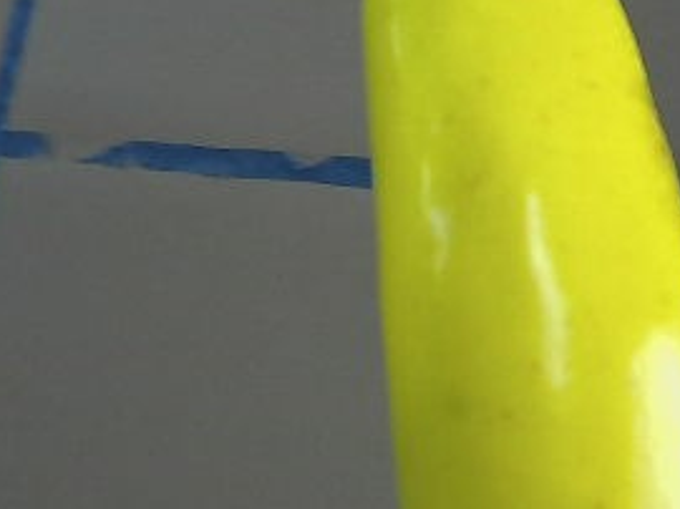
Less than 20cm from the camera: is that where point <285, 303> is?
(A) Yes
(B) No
B
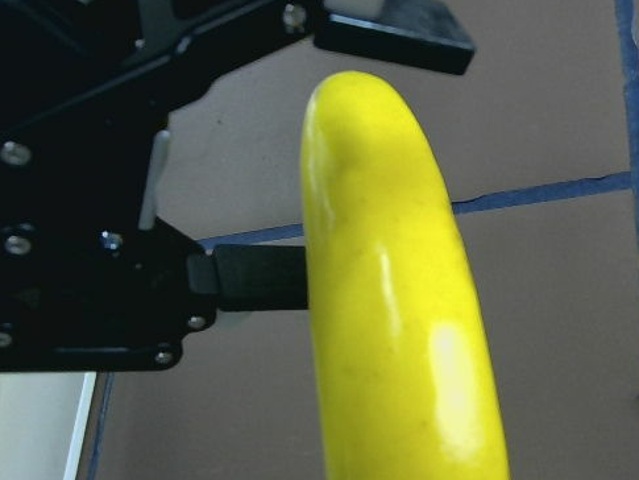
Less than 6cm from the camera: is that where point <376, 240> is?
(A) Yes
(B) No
B
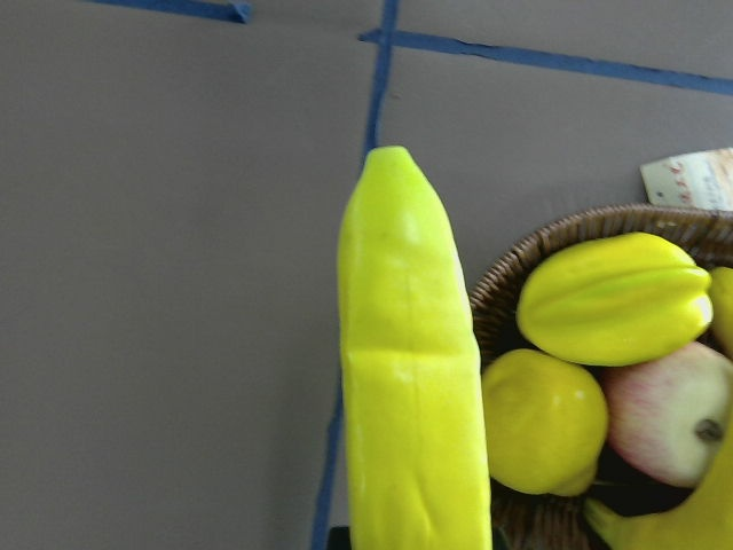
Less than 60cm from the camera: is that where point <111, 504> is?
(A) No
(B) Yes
B
